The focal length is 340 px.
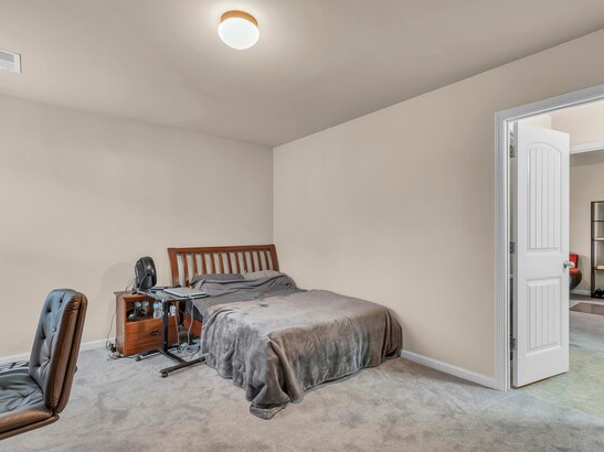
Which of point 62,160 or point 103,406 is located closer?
point 103,406

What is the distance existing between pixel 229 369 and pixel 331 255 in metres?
1.87

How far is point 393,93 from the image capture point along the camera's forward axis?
3.17 meters

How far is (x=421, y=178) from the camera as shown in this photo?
324 cm

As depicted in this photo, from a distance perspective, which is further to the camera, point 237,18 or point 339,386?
point 339,386

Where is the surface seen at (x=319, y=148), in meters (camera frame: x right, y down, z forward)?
(0.24, -1.01, 4.43)

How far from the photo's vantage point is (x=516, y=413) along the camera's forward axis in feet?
7.54

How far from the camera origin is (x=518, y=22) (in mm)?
2084

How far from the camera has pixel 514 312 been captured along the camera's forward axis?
269cm

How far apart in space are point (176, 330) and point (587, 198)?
7.66m

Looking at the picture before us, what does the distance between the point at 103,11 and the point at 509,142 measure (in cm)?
296

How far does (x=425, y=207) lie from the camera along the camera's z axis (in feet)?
10.5

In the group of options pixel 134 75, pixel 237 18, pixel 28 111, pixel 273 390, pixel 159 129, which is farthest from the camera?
pixel 159 129

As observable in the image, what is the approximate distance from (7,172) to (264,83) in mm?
2618

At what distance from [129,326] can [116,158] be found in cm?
188

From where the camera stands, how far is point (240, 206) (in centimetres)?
490

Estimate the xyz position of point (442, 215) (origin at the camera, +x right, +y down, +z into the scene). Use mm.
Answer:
(1283, -95, 3063)

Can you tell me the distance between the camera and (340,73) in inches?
109

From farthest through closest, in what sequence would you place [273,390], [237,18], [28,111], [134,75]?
[28,111] → [134,75] → [273,390] → [237,18]

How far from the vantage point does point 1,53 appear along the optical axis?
8.37 ft

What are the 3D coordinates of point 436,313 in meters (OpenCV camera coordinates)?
(1.25, 0.81, 3.10)

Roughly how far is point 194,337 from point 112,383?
123 centimetres
